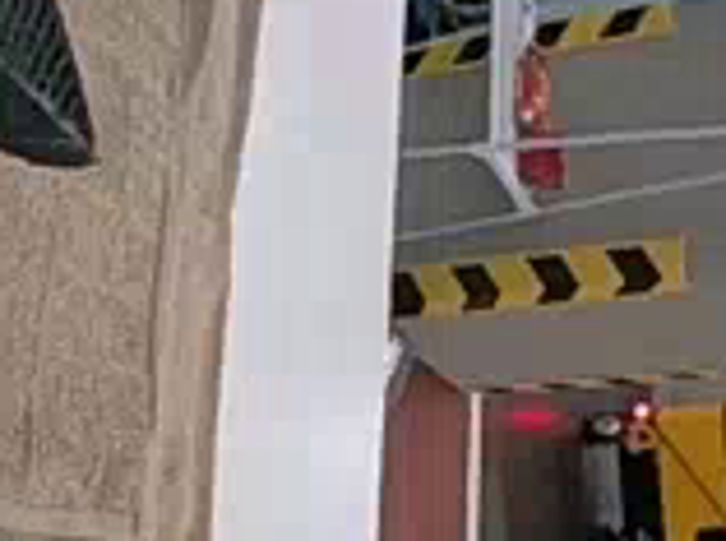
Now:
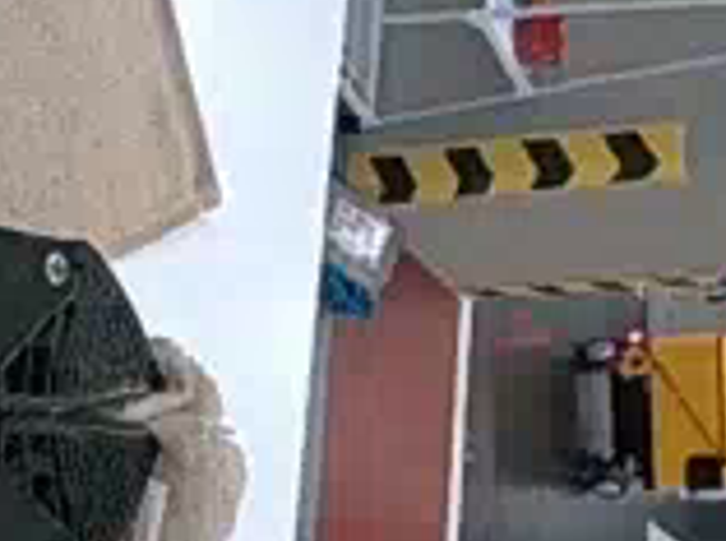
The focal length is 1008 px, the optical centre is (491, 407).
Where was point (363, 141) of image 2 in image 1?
hidden
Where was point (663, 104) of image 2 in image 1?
[664, 220]
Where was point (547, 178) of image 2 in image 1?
[553, 292]
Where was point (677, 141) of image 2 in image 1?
[679, 253]
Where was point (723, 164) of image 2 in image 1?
[725, 275]
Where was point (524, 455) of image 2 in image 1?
[536, 532]
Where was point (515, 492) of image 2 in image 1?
out of view
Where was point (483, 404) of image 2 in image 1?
[494, 494]
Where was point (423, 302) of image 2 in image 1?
[433, 403]
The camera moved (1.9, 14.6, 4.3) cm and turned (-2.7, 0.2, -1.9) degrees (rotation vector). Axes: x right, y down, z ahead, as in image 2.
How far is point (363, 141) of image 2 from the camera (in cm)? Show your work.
Match in image 1: hidden, so can't triangulate
Depth by eye ≈ 237.1 cm
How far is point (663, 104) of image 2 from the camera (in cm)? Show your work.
Match in image 1: (664, 220)
Lens distortion: small
With the camera's turn undone = (664, 220) rotated by (2.7, -0.2, 1.9) degrees = (669, 176)
Disparity in y = 176 - 104 = 72 px
Pixels from centre = 176 - 407 = -231 px
Depth = (focal length × move down - pixels from centre × move ahead) / disparity = (1008 × 14.6 - (-231) × 4.3) / 72 = (14716.8 - (-993.3)) / 72 = 15710.1 / 72 = 218.2 cm
